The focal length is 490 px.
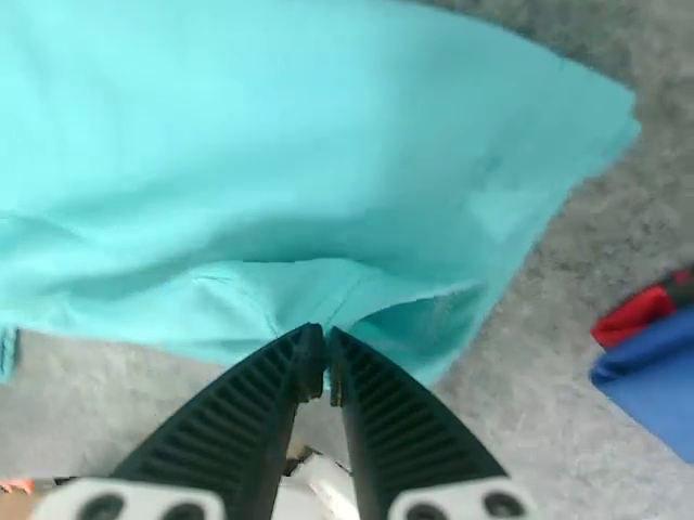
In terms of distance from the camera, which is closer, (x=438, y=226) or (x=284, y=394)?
(x=284, y=394)

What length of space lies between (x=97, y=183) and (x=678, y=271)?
192mm

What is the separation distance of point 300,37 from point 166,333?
0.116 metres

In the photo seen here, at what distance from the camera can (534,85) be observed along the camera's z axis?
0.407 feet

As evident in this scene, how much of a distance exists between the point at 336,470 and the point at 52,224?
0.178 meters

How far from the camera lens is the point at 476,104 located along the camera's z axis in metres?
0.129

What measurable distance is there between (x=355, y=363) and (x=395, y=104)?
0.072m

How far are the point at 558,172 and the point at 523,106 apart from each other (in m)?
0.022

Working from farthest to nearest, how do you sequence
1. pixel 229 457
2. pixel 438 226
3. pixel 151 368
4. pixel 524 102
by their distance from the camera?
pixel 151 368, pixel 438 226, pixel 524 102, pixel 229 457

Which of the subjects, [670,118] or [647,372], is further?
[647,372]

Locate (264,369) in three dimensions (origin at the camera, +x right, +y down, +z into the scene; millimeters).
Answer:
(-21, 25, 111)

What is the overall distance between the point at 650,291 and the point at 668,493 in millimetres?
151

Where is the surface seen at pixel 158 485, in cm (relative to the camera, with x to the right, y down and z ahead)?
(-3.1, 3.5, 7.7)

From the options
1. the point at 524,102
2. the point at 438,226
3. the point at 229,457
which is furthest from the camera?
the point at 438,226

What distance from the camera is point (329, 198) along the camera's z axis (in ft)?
0.493

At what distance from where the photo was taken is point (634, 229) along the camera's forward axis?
156 mm

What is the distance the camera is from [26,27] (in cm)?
13.4

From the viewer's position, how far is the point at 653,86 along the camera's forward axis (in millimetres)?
127

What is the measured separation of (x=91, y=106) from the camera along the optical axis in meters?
0.146

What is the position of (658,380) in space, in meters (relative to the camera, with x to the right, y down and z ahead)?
(0.095, 0.038, 0.156)

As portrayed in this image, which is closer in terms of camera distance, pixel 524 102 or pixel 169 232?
pixel 524 102

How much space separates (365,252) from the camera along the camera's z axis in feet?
0.527

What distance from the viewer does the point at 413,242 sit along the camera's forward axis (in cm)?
15.6
